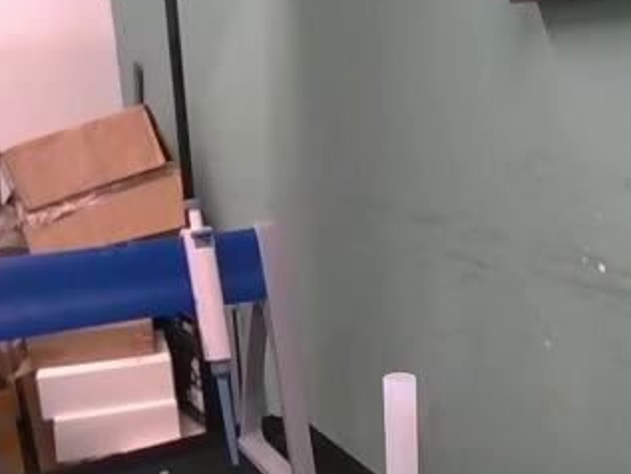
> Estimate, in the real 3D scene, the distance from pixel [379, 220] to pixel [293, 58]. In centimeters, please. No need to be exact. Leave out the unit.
39
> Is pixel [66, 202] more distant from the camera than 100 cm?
Yes
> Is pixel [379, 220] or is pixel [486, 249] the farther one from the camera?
pixel [379, 220]
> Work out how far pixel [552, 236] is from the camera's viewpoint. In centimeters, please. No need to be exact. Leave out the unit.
91
